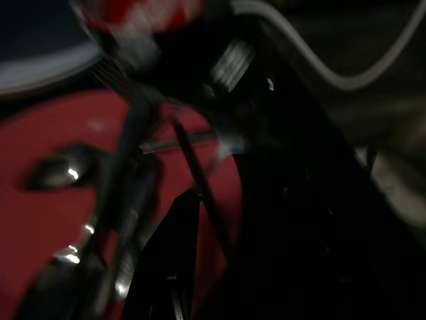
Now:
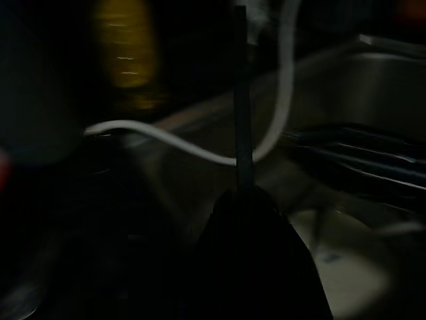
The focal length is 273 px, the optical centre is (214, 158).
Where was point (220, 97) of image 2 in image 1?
[346, 19]
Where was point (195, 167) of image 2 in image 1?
[303, 74]
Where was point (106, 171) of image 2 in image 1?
[248, 43]
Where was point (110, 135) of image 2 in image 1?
[248, 19]
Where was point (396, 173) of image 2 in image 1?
out of view
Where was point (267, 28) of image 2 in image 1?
out of view
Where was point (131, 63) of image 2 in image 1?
out of view
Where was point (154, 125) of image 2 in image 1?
[284, 24]
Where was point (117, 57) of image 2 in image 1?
out of view
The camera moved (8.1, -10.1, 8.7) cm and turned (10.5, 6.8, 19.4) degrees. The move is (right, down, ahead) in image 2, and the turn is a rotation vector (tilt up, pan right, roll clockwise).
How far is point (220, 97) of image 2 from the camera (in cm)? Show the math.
Match in image 1: (346, 19)
Lens distortion: small
Corrected for the turn = (346, 19) rotated by (-10.5, -6.8, -19.4) degrees = (261, 54)
Parallax in y = 54 - 97 = -43 px
Pixels from centre = 54 - 158 = -104 px
Depth = (focal length · move down - pixels from centre · move ahead) / parallax = (273 · (-10.1) - (-104) · 8.7) / (-43) = (-2757.3 - (-904.8)) / (-43) = -1852.5 / (-43) = 43.1 cm
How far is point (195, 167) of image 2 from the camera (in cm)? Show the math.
Match in image 1: (303, 74)
Lens distortion: small
Corrected for the turn = (303, 74) rotated by (-10.5, -6.8, -19.4) degrees = (243, 109)
Parallax in y = 109 - 167 = -58 px
Pixels from centre = 109 - 158 = -49 px
Depth = (focal length · move down - pixels from centre · move ahead) / parallax = (273 · (-10.1) - (-49) · 8.7) / (-58) = (-2757.3 - (-426.3)) / (-58) = -2331 / (-58) = 40.2 cm
